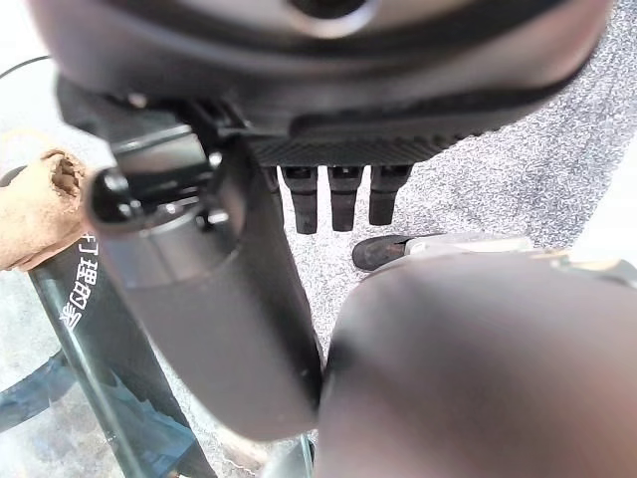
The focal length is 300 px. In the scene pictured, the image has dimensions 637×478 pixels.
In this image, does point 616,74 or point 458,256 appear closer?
point 458,256

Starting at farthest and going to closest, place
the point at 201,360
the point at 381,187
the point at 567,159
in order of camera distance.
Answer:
1. the point at 567,159
2. the point at 381,187
3. the point at 201,360

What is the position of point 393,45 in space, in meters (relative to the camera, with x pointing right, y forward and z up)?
(0.011, 0.044, 0.029)

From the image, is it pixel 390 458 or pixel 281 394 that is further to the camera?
pixel 281 394

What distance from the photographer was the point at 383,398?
7.6cm

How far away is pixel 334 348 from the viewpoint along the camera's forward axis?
0.104 meters

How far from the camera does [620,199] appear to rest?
0.527m

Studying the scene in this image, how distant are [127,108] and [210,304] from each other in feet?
0.122

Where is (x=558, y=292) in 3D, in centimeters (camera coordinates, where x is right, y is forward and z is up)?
(6.3, 7.8, -1.2)

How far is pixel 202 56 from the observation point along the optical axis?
4.2 centimetres

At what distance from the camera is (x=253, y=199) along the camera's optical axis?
0.061 m

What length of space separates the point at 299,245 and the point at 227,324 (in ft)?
1.872

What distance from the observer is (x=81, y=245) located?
37.0 centimetres

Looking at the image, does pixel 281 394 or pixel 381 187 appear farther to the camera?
pixel 381 187

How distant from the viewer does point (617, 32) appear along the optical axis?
0.502 metres

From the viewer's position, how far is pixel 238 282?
0.200 ft

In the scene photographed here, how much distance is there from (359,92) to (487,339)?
60 millimetres

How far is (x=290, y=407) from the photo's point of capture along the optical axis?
0.089 m

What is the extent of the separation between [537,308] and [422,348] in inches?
1.19

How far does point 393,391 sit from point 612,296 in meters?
0.061

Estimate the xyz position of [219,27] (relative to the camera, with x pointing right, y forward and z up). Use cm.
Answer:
(-1.3, 4.0, 2.9)

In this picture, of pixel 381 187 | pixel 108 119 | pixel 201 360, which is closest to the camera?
pixel 108 119

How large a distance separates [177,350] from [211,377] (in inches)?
0.49
